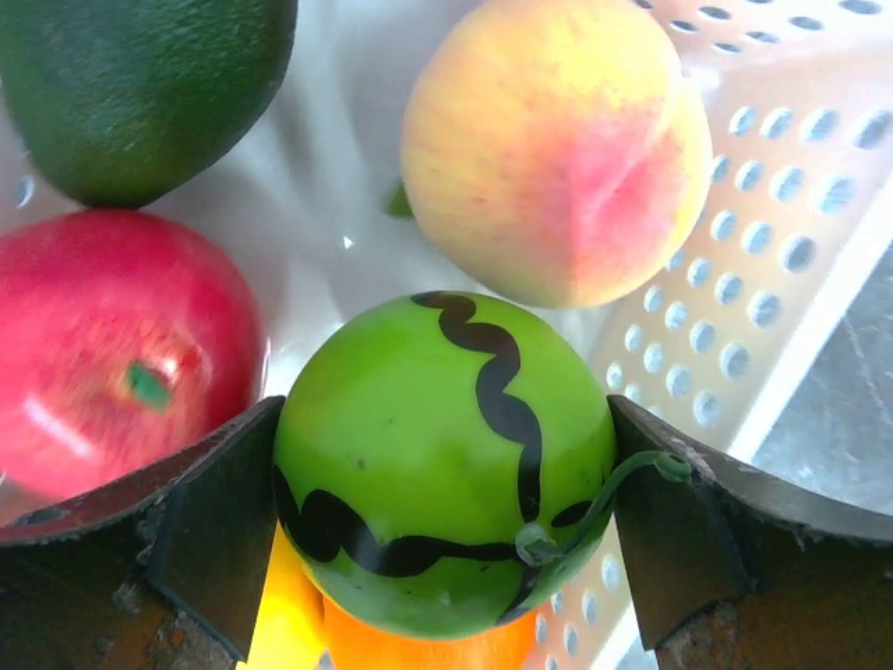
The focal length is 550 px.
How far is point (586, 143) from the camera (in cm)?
11.1
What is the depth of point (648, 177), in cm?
11.8
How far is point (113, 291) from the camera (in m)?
0.118
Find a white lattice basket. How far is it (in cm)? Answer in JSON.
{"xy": [715, 342], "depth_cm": 14.7}
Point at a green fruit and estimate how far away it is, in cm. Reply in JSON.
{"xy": [444, 426], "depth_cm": 10.0}
